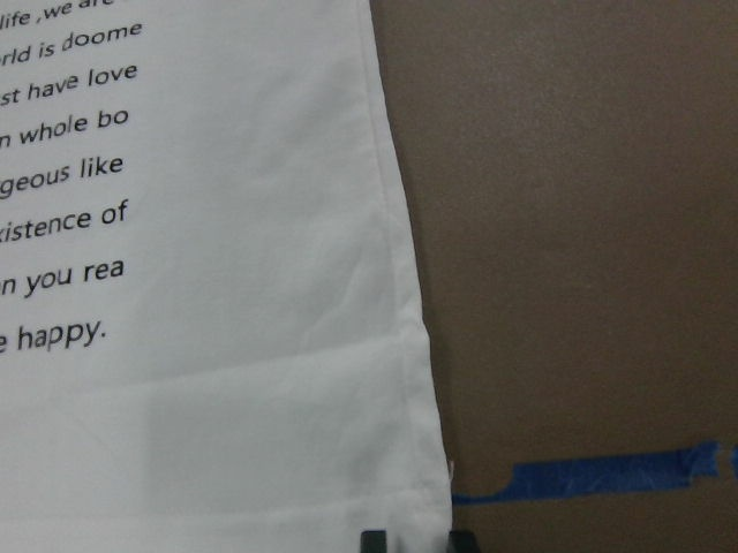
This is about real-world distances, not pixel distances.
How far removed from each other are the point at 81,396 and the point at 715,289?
21.0 cm

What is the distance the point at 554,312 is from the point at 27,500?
0.184 meters

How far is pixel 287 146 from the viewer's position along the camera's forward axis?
0.202 meters

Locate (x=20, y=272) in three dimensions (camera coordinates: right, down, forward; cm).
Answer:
(-13.6, -0.1, 20.6)

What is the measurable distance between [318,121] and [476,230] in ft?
0.243

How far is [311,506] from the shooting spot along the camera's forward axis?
16.1cm

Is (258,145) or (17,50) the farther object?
(17,50)

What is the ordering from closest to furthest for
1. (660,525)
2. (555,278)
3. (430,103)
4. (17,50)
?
1. (660,525)
2. (555,278)
3. (430,103)
4. (17,50)

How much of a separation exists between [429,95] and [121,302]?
13.7 centimetres

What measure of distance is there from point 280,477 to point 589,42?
18.6 centimetres

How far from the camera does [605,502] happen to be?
0.149m

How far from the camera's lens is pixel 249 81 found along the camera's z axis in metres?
0.215

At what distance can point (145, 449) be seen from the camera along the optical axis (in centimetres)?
17.6

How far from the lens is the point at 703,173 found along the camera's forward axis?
0.173m

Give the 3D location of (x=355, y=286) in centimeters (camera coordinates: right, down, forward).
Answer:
(-0.5, 0.4, 18.0)

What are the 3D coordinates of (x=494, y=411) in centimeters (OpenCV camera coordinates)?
(3.7, 4.1, 16.1)

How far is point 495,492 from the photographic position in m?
0.154

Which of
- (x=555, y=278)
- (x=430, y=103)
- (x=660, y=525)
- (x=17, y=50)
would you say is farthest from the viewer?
(x=17, y=50)

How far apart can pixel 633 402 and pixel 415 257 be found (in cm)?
7.9

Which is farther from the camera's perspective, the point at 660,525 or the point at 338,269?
the point at 338,269

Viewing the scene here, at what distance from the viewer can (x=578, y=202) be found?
177mm

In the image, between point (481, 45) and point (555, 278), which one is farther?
point (481, 45)

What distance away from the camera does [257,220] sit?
194 millimetres
